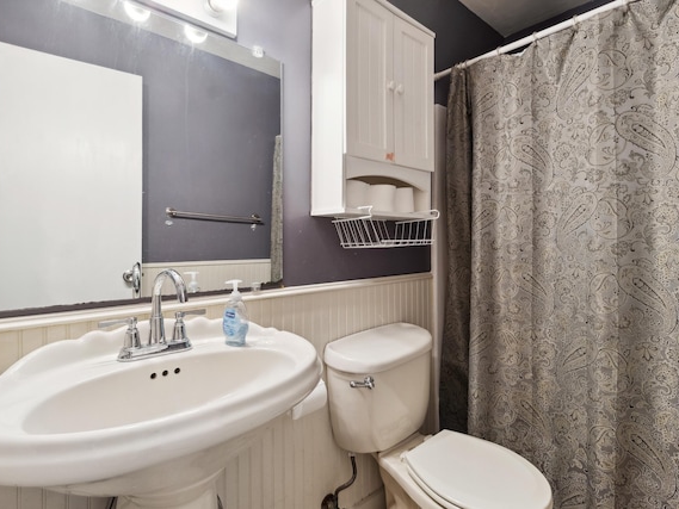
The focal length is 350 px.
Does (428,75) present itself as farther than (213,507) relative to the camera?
Yes

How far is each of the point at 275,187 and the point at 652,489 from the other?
1585mm

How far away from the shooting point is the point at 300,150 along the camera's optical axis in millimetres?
1248

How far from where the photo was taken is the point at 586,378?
1.25m

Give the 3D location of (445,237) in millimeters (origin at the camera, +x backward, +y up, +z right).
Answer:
(-1738, 83, 531)

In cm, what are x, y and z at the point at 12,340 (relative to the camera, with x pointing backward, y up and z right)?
(-79, -18, -70)

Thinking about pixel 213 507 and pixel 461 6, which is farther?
pixel 461 6

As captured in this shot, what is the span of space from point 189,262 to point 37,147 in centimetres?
42

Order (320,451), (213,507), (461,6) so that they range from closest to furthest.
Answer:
(213,507) → (320,451) → (461,6)

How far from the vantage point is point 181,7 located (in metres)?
1.03

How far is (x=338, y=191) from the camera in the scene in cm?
116

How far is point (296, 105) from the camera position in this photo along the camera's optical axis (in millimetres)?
1242

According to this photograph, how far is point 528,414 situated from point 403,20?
1.61 meters

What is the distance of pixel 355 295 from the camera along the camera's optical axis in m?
1.41

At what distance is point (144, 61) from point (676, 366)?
5.94 ft

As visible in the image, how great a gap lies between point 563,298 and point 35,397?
1.54 m

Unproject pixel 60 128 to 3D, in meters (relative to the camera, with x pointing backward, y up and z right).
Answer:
(-0.85, 0.30, -0.65)

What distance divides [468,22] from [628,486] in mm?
2198

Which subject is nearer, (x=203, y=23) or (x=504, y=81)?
(x=203, y=23)

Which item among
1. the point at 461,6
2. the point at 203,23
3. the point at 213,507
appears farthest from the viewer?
the point at 461,6

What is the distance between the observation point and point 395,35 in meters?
1.29

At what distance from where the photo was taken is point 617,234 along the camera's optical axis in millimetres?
1184

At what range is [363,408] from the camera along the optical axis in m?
1.20
